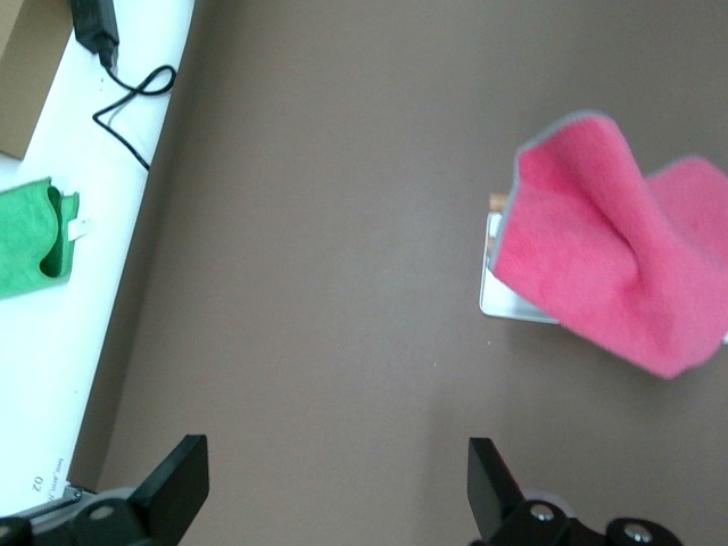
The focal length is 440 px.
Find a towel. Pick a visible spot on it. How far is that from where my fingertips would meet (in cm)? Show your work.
Where the fingertips would meet: at (339, 444), depth ≈ 16.4 cm
Towel: at (618, 250), depth ≈ 27.9 cm
Ahead = object depth - fingertip depth = 27.9 - 16.4 = 11.5 cm
Right of the fingertips ≈ 17.0 cm
Down from the fingertips ≈ -8.0 cm
Straight-line distance = √(ahead² + right² + down²) = √(11.5² + 17.0² + (-8.0)²) = 22.0 cm
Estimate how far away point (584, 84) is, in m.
0.44
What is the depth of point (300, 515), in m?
0.42
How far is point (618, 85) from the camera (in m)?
0.43
